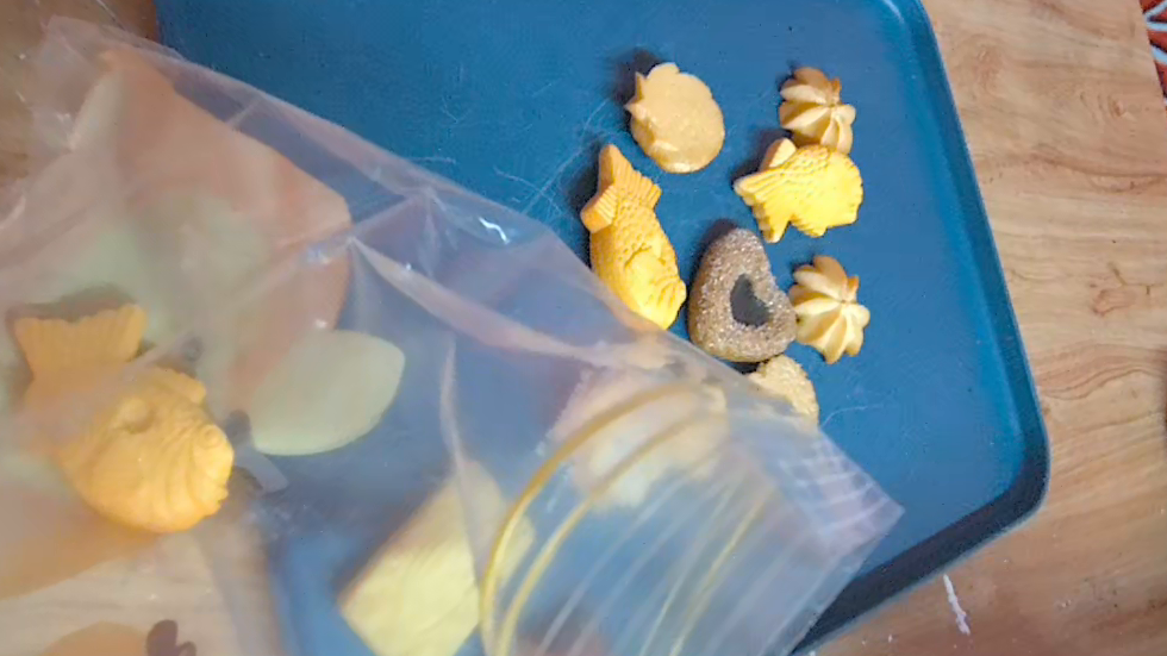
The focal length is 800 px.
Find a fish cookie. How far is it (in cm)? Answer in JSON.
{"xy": [799, 189], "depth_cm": 33.5}
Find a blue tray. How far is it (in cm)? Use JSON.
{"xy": [459, 26], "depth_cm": 27.8}
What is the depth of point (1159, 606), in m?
0.459
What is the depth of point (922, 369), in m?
0.379
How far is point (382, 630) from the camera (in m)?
0.211
